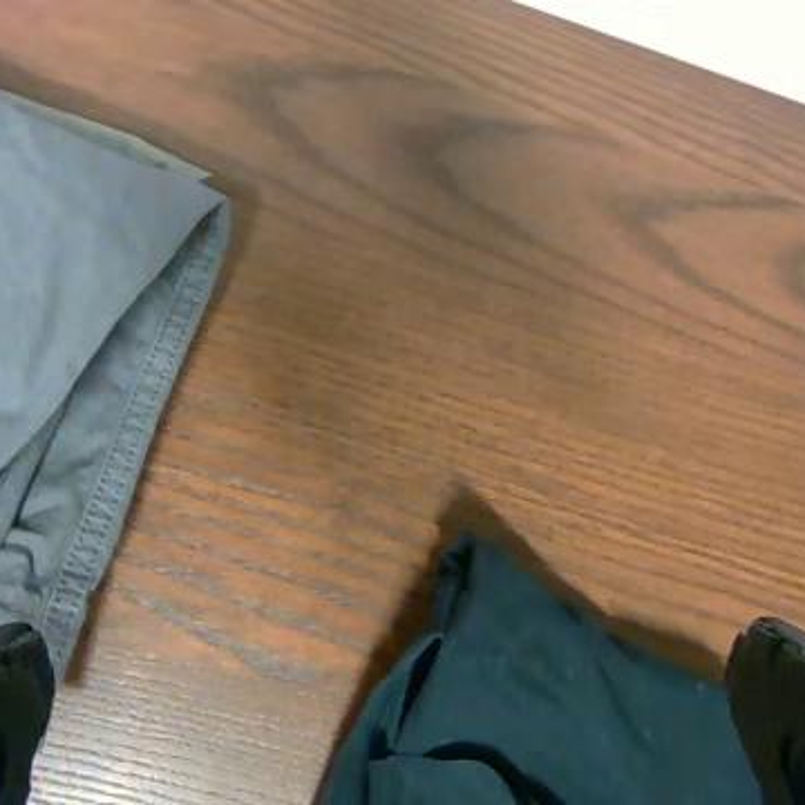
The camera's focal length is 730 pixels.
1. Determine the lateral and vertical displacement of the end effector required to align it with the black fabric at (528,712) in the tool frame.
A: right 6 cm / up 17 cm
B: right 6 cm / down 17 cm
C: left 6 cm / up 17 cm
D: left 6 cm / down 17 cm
B
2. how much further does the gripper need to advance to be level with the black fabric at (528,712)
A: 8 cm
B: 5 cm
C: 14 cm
C
